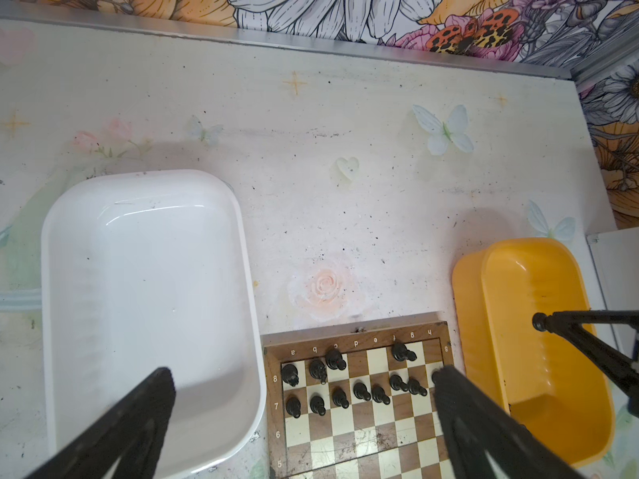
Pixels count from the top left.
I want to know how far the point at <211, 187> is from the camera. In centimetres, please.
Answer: 26.7 cm
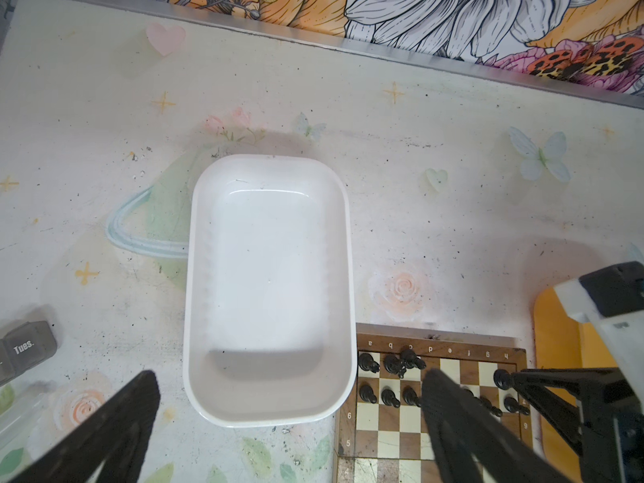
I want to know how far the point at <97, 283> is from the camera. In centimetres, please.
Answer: 28.1 cm
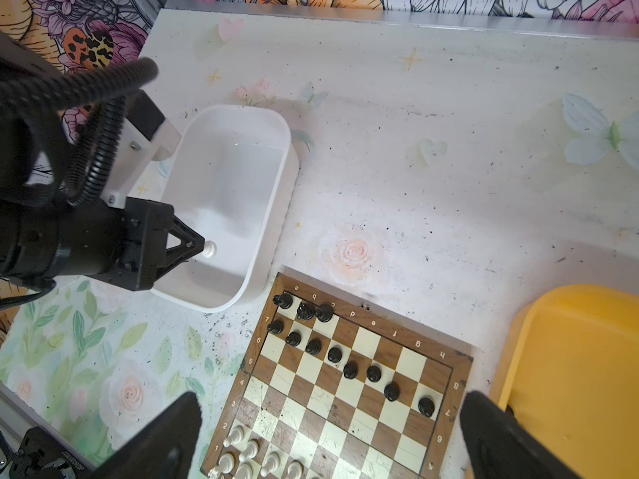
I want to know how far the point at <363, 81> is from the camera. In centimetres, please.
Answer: 39.8 cm
